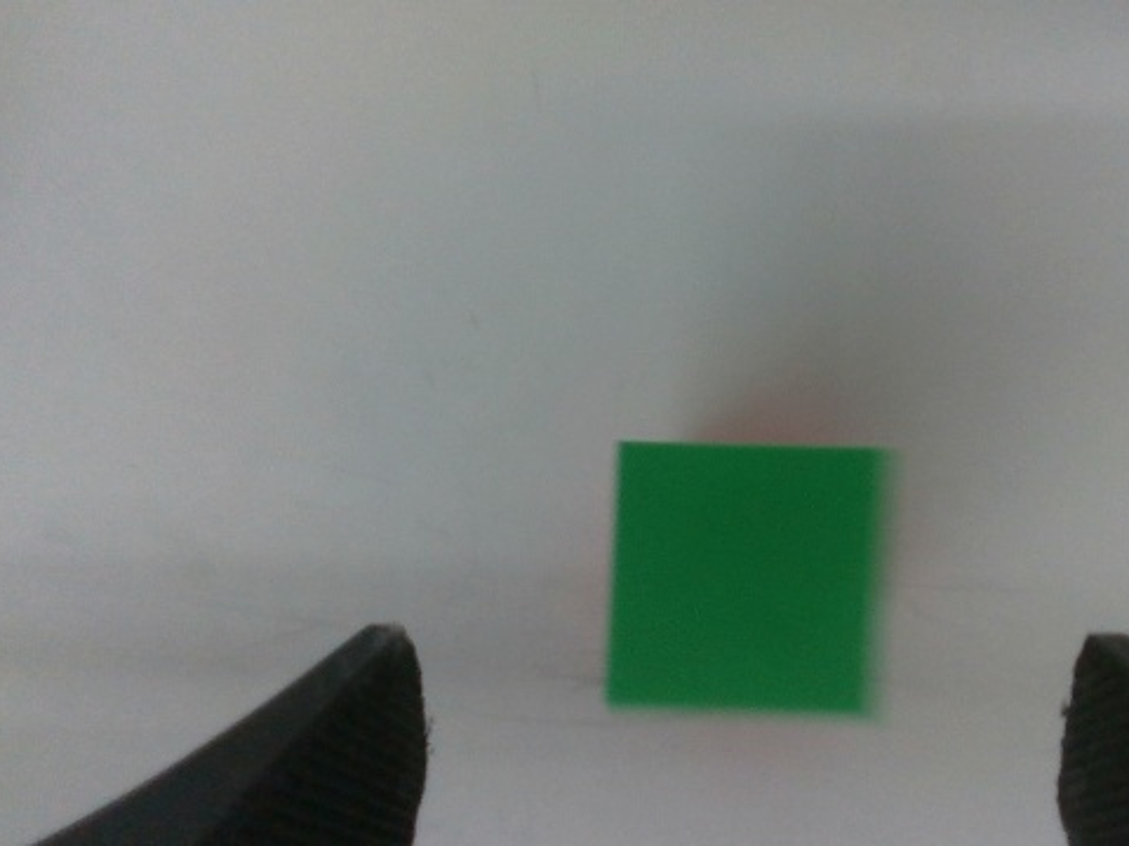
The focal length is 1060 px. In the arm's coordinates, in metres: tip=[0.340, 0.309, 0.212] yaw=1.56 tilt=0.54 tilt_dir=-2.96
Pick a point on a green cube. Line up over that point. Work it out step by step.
Green cube: pixel (746, 532)
Where the gripper would land: (774, 664)
Error right in the picture ~ -0.005 m
Error up in the picture ~ 0.026 m
Picture right, in the arm's axes = (cos(yaw), sin(yaw)) = (cos(1.56), sin(1.56)) = (0.011, 1.000)
Picture up, in the arm's axes = (-sin(yaw), cos(yaw)) = (-1.000, 0.011)
Move = error right * picture right + error up * picture up = -0.005 * (0.011, 1.000) + 0.026 * (-1.000, 0.011) = (-0.026, -0.005) m
Target = tip + move = (0.340, 0.309) + (-0.026, -0.005) = (0.314, 0.304) m
Distance to move = sqrt((-0.026)**2 + (-0.005)**2) = 0.026 m
Lined up already (within 0.02 m)? 0.026 >= 0.02, so no
